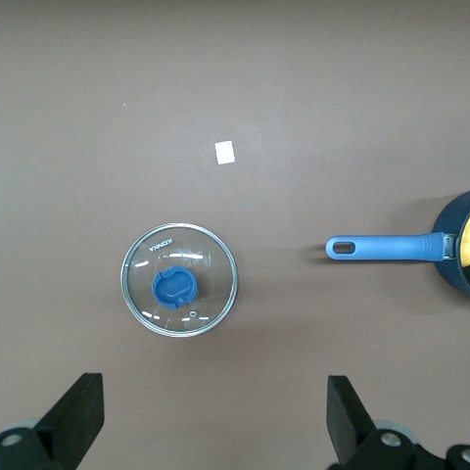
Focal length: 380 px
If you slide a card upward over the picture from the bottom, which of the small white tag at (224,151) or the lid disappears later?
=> the small white tag
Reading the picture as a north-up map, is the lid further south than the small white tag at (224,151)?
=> yes
